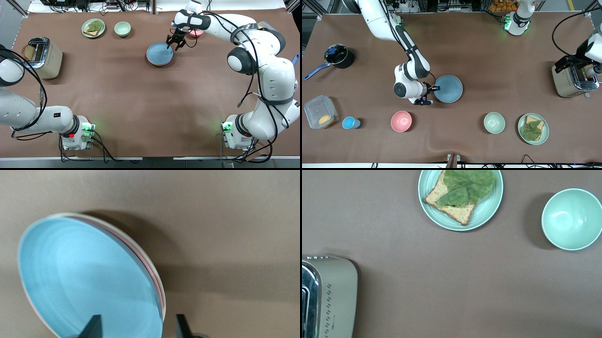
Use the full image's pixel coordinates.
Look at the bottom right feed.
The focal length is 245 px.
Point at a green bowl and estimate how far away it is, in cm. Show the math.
Location: (572, 220)
Endpoints: (550, 242), (595, 197)
Span in pixels = sqrt((595 - 550)**2 + (242 - 197)**2) = 64 px
True span ~ 13.4 cm
Distance = focal length * true span / span in pixels = 245 * 13.4 / 64 = 51.3 cm
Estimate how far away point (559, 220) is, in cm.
56.9
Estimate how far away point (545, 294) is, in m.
0.595
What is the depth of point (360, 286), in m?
0.621
